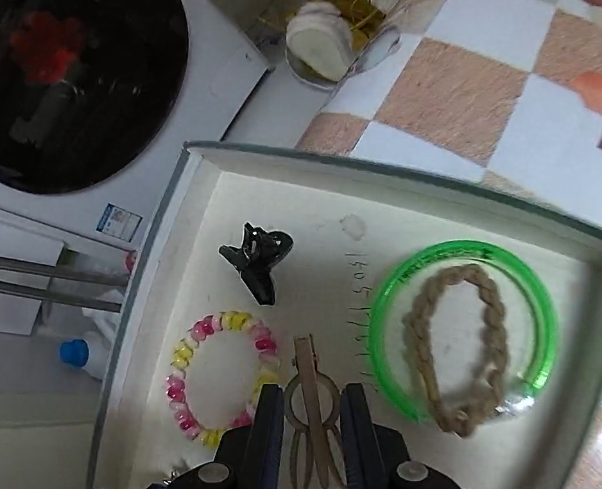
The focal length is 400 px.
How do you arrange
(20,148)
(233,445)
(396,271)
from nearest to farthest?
(233,445), (396,271), (20,148)

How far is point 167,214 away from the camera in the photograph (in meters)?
0.200

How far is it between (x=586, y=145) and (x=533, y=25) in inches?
3.36

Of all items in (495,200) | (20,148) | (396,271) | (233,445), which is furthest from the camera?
(20,148)

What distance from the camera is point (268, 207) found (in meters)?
0.207

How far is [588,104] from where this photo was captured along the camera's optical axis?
6.11 inches

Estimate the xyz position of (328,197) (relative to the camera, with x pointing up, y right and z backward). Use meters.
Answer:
(0.023, 0.013, -0.194)

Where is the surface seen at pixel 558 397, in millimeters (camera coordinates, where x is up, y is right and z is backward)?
(-59, 105, -127)

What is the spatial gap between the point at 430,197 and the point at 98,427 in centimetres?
20.8

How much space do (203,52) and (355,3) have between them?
36.6 cm

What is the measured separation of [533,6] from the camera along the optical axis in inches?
7.08

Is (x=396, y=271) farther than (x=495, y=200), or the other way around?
(x=396, y=271)

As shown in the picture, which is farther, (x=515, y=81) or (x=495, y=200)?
(x=515, y=81)

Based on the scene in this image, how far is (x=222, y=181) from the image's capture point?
0.226 meters

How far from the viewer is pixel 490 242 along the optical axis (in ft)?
0.509

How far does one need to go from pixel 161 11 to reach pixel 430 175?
2.482 feet

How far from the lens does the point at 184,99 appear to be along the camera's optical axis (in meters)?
0.825

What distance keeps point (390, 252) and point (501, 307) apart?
0.179ft

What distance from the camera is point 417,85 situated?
0.195 meters

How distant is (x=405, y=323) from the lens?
0.159m

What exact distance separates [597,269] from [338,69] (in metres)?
0.817

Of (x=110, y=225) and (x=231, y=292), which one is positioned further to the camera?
(x=110, y=225)

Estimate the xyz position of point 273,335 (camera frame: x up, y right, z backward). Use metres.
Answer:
(-0.043, -0.013, -0.184)
